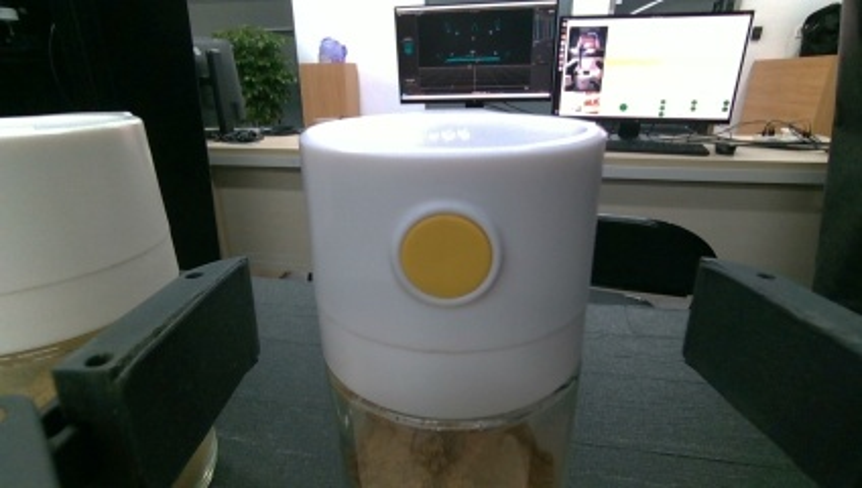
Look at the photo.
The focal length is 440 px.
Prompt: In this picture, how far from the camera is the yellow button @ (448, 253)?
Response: 6.6cm

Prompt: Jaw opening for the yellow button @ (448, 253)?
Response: 1.3cm

